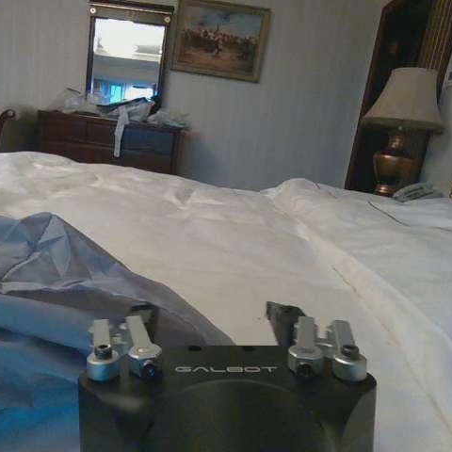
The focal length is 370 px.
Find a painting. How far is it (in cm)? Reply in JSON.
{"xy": [221, 37], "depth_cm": 325.8}
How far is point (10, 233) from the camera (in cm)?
27.6
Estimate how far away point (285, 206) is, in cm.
104.1
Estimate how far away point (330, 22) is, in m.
3.204
